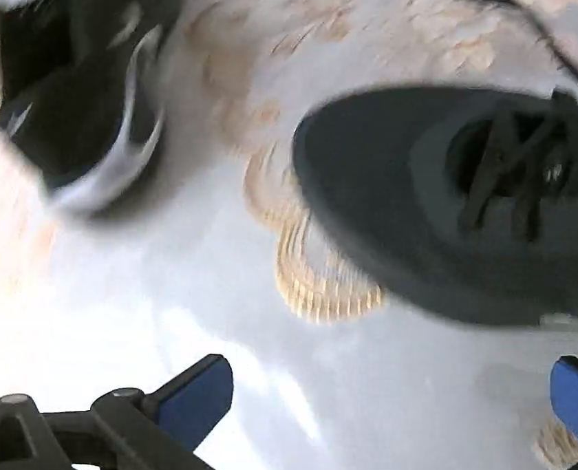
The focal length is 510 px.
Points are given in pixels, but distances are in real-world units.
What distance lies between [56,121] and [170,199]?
0.090 m

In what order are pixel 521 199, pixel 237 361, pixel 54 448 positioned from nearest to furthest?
pixel 54 448 < pixel 521 199 < pixel 237 361

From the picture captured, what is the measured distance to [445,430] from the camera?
0.208 m

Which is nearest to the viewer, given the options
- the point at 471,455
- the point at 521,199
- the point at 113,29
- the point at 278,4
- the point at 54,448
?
the point at 54,448

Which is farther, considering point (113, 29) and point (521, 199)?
point (113, 29)

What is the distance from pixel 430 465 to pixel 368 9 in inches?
11.46

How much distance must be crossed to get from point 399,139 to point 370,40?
14.4 centimetres

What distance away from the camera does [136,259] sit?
1.018 ft

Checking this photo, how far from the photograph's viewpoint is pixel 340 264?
0.260 metres

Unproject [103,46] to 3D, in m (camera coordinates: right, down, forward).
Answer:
(-0.121, -0.115, 0.292)

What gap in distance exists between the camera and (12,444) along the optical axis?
81 millimetres

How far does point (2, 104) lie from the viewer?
28.5 cm

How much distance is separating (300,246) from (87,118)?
0.146m

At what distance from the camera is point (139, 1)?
356mm

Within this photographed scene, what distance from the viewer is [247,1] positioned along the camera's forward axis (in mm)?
384

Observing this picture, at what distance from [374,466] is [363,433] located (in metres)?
0.016

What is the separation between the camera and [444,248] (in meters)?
0.181

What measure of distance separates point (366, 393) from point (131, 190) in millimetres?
207

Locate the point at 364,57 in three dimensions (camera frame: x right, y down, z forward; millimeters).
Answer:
(45, -114, 314)

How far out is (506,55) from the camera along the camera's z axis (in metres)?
0.278

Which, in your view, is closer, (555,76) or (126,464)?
(126,464)

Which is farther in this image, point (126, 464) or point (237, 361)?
point (237, 361)

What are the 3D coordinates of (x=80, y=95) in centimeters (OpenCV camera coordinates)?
(-12.4, -7.9, 27.3)
